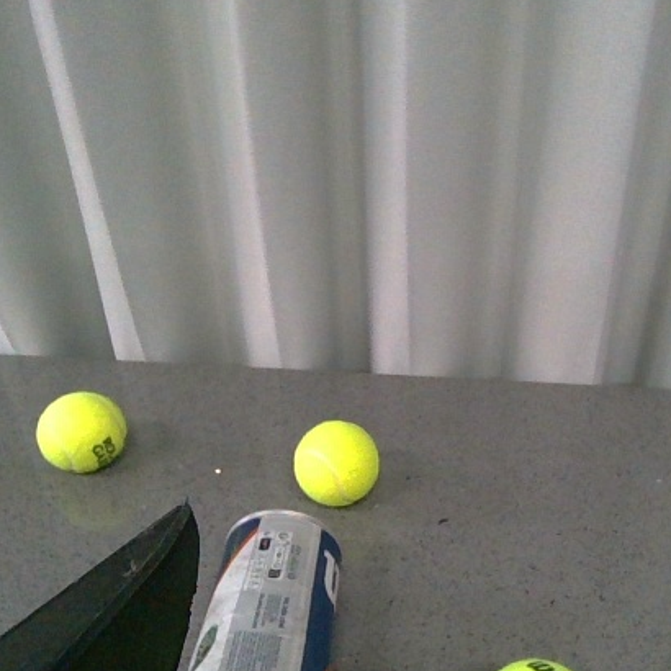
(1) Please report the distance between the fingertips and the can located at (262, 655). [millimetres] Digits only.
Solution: 271
